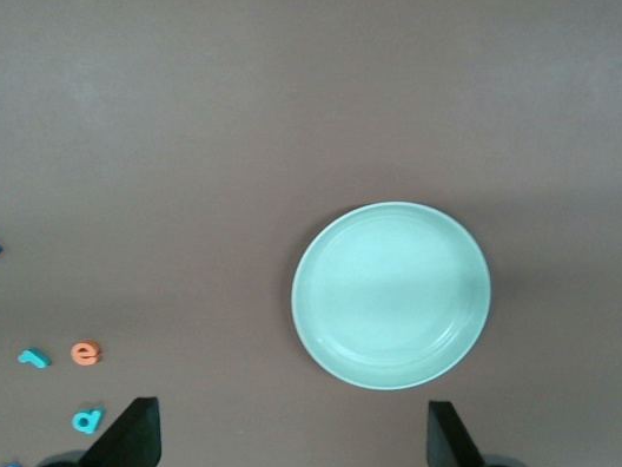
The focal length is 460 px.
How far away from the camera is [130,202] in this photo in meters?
0.455

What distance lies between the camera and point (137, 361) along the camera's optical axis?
0.492 meters

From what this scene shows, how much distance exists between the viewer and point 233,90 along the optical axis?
431 millimetres

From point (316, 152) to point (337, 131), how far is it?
2.9 cm

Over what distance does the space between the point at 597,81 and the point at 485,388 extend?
0.336 metres

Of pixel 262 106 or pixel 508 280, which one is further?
pixel 508 280

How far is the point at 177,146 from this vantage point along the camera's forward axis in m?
0.443

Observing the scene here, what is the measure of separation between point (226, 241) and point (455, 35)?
0.962ft

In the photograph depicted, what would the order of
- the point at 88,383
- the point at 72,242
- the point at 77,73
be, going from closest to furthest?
the point at 77,73 → the point at 72,242 → the point at 88,383

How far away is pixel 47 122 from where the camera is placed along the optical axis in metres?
0.439

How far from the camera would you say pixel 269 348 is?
487mm

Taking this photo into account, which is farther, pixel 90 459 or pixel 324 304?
pixel 324 304

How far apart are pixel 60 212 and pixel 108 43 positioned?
0.169 metres

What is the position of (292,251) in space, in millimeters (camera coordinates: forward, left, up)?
(465, 18, -19)

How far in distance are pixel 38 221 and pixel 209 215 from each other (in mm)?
170

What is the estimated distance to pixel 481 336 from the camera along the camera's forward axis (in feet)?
1.585

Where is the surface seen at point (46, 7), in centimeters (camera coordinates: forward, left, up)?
(41.8, 23.6, 20.2)

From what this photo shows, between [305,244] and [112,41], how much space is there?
0.259 m

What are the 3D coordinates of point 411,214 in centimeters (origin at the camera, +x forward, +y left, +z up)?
(44.4, -9.9, 1.9)

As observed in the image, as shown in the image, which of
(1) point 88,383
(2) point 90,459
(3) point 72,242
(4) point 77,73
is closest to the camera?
(2) point 90,459

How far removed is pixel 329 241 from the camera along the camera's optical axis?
451 millimetres

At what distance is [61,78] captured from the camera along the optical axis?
431 millimetres

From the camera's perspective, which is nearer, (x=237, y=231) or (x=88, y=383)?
(x=237, y=231)
